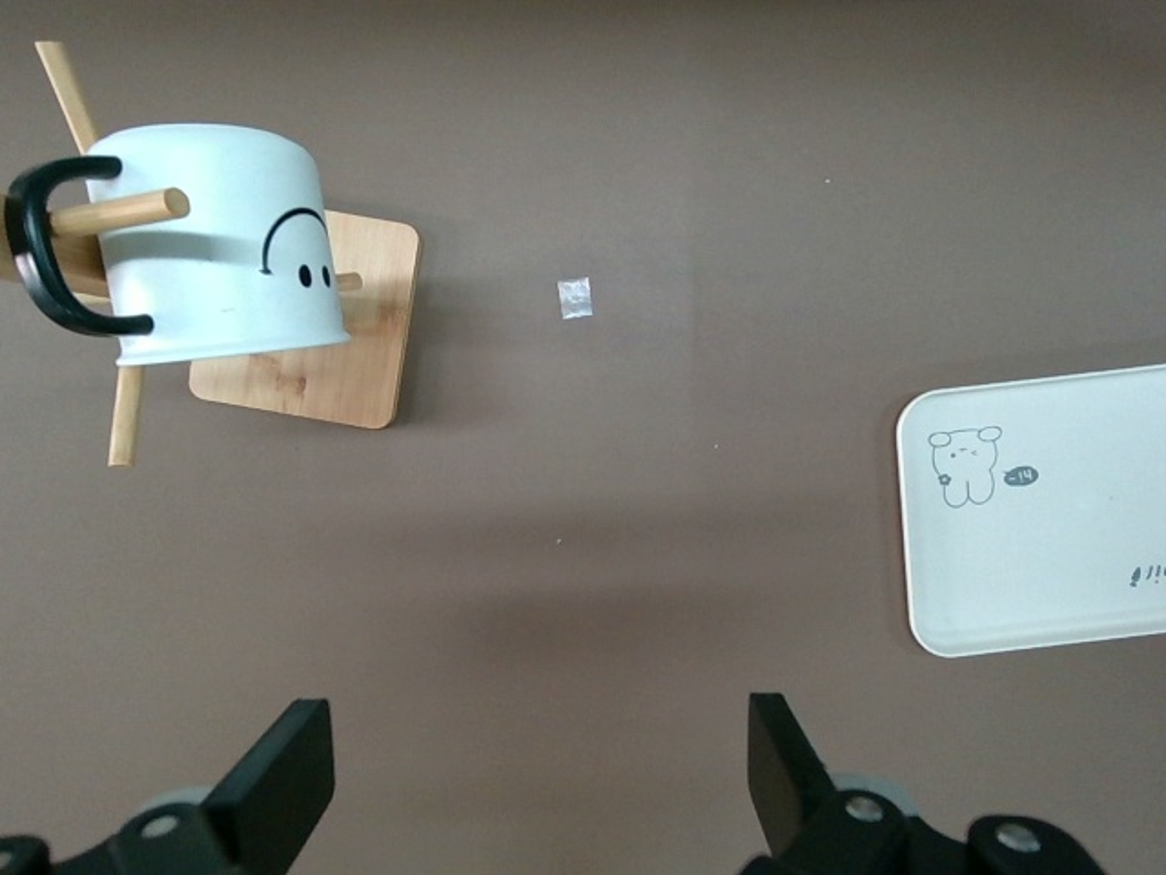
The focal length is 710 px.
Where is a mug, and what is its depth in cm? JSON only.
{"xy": [232, 277], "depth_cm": 27.2}
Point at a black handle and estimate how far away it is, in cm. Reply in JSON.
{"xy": [55, 308], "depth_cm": 24.1}
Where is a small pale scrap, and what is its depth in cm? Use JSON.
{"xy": [572, 290], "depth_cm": 55.3}
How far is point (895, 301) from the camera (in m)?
0.56
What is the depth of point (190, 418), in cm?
56.0
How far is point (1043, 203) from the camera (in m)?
0.55
